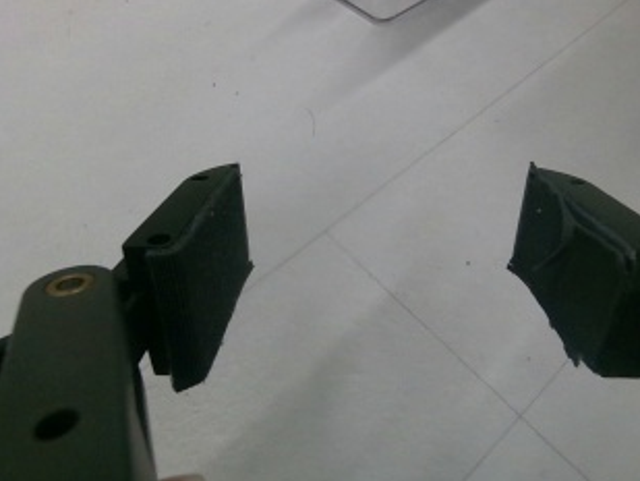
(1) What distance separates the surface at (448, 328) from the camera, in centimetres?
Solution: 14.7
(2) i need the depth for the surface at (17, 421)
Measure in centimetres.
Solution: 5.5
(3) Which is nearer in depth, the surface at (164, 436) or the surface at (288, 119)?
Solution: surface at (164, 436)
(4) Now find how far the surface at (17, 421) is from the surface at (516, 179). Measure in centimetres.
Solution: 17.4
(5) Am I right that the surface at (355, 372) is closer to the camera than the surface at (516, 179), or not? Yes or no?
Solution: yes
